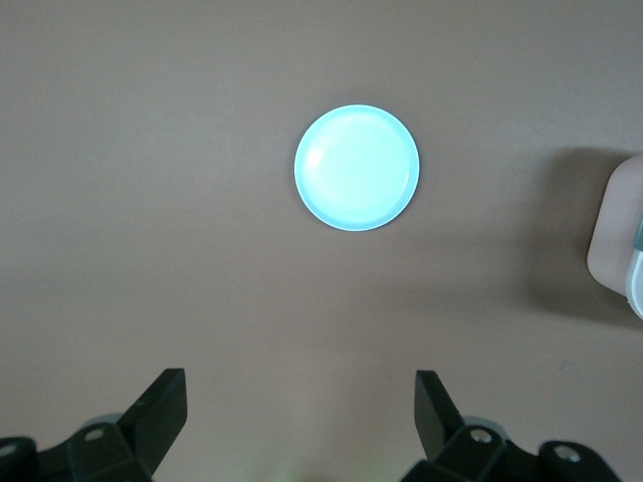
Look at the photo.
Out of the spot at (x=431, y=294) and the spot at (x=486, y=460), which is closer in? the spot at (x=486, y=460)
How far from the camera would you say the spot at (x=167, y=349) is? 67.6 cm
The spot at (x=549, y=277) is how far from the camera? 60.2 cm
